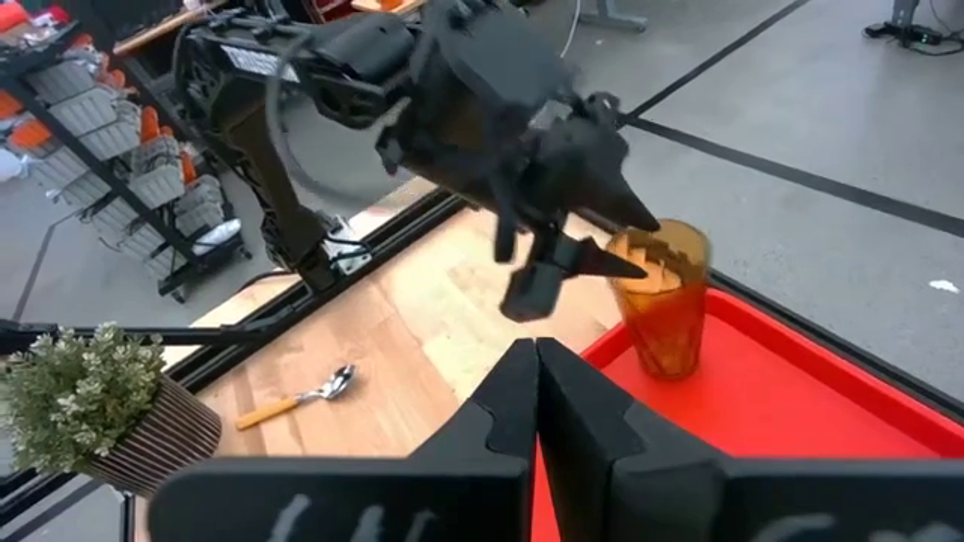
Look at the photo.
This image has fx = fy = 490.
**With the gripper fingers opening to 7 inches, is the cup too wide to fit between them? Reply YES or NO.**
NO

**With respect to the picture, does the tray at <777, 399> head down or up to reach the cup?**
up

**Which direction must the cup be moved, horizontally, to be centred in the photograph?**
left

